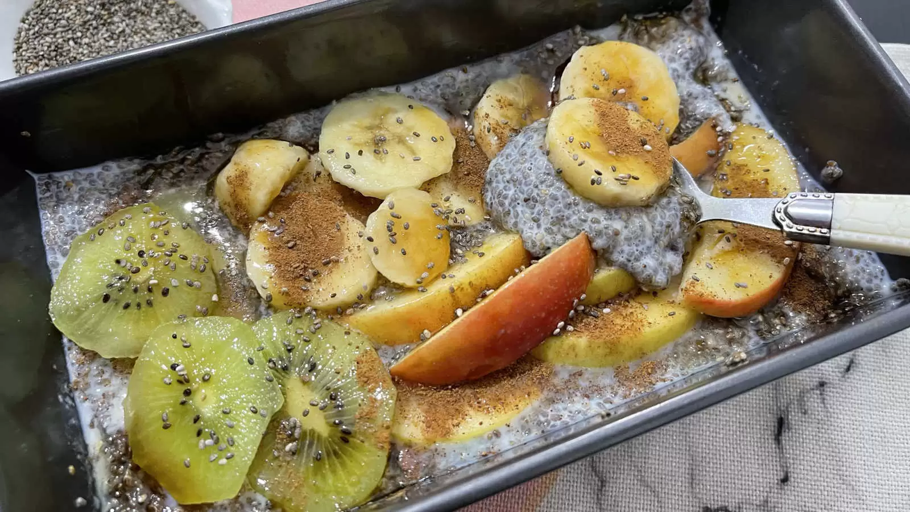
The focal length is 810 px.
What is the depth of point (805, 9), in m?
0.21
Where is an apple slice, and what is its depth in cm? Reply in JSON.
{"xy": [504, 321], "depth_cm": 19.1}
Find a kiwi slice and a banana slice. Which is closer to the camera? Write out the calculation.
Kiwi slice: pixel (322, 416), depth ≈ 18.5 cm
Banana slice: pixel (384, 144), depth ≈ 21.5 cm
Compare the depths: 18.5 < 21.5
Closer: kiwi slice
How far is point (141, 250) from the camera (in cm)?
19.8
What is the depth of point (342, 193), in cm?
21.6
